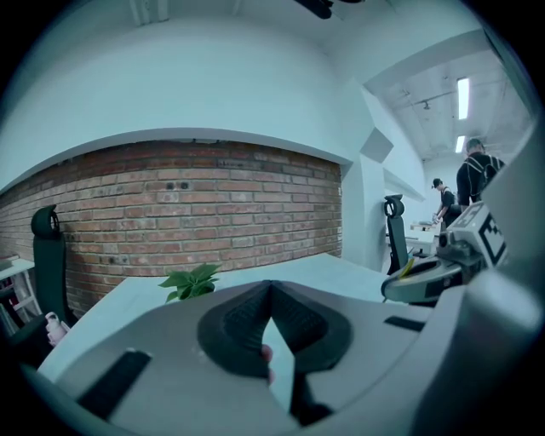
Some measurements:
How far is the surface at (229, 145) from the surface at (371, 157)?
1055 millimetres
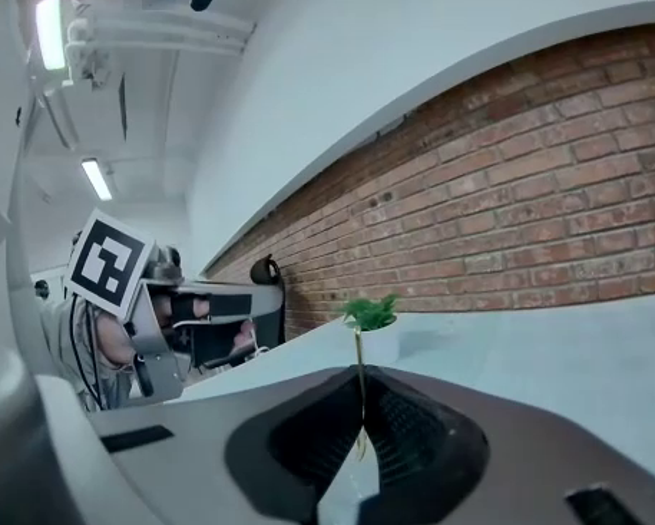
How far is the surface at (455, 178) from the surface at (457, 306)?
405 millimetres
